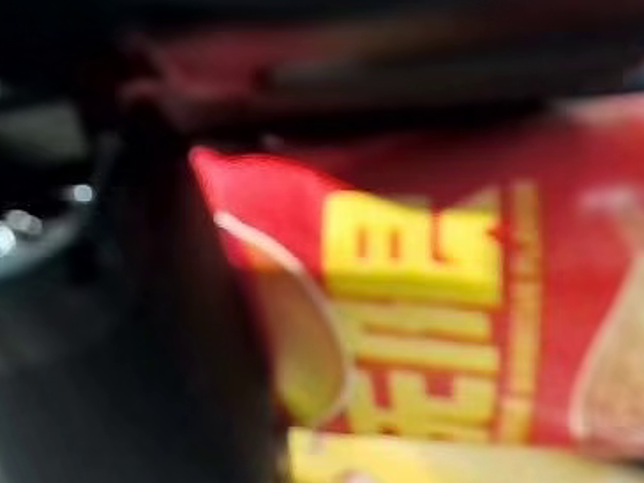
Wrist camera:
Q1. Distance from the spot at pixel column 643, row 171 to the spot at pixel column 157, row 390?
(A) 5.1 cm
(B) 7.5 cm
A1. (B)

Q2. What's the distance from my viewpoint to the spot at pixel column 389, row 2?
(A) 10.2 cm
(B) 20.2 cm
(C) 5.2 cm
(D) 39.9 cm
A2. (C)

Q3. i need the depth for the spot at pixel column 230, row 101
(A) 9.3 cm
(B) 6.2 cm
A3. (B)

Q4. Tell me how far into the scene the spot at pixel column 143, row 205 sits, measured from the camera.
(A) 9.7 cm
(B) 4.0 cm
(C) 2.6 cm
(D) 6.2 cm
A4. (D)

Q5. Need depth of the spot at pixel column 411, row 173 from the camera.
(A) 8.1 cm
(B) 21.1 cm
(C) 33.9 cm
(D) 13.1 cm
A5. (A)

Q6. please estimate depth for the spot at pixel column 157, row 390
(A) 6.9 cm
(B) 14.9 cm
A6. (A)

Q7. Tell me the distance from the camera to the spot at pixel column 119, row 335.
(A) 6.2 cm
(B) 13.0 cm
(C) 27.0 cm
A7. (A)

Q8. Length of the straight line joining the spot at pixel column 119, row 335 and the spot at pixel column 411, row 173?
(A) 4.7 cm
(B) 9.3 cm
(C) 18.3 cm
A8. (A)

